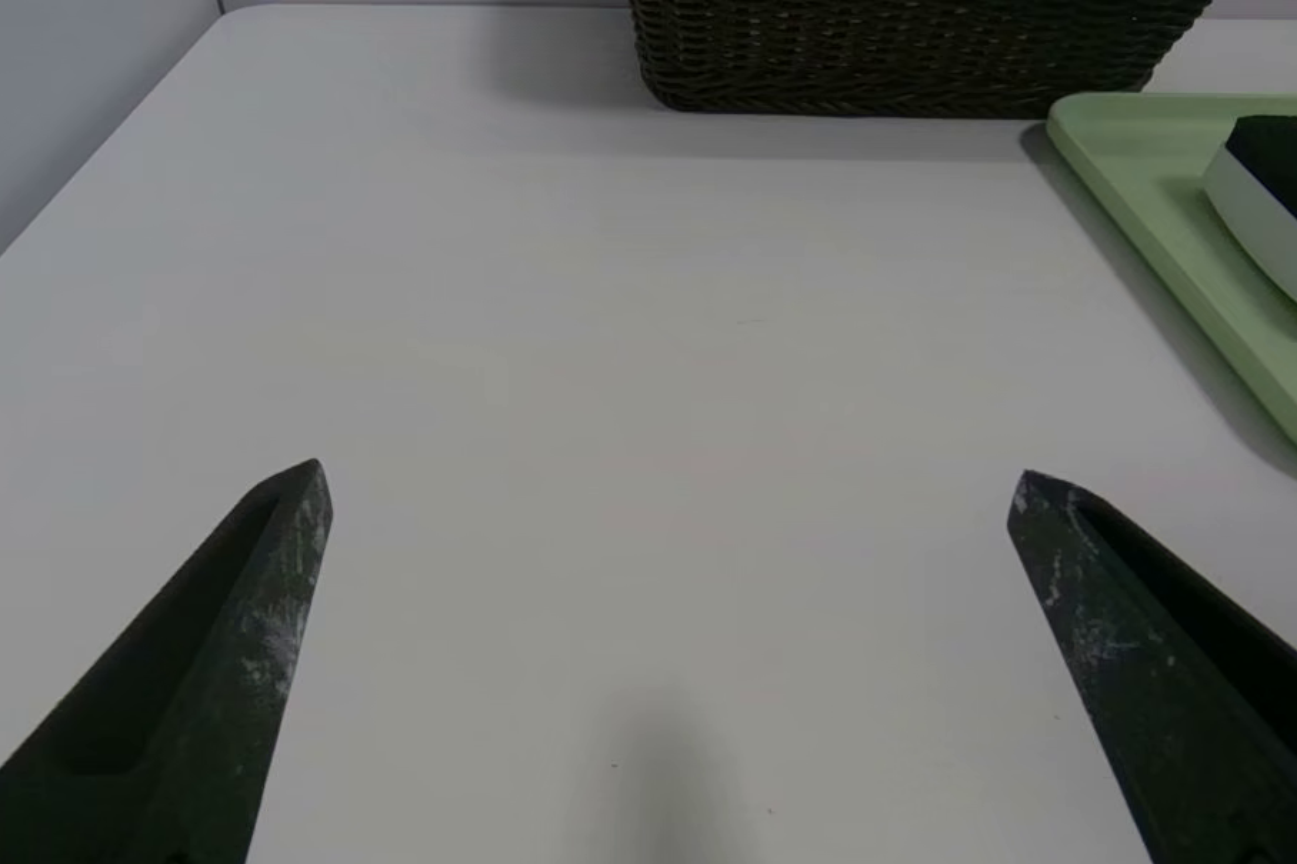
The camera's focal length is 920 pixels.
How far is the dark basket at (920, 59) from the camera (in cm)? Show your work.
Real size ~ 23.2 cm
Opposite edges: (640, 59), (1159, 59)
Apparent size = 1159 - 640 = 519 px
Depth = focal length * real size / apparent size = 920 * 23.2 / 519 = 41.1 cm
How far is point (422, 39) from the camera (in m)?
0.50
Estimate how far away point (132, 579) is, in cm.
22.8
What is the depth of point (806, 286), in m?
0.33
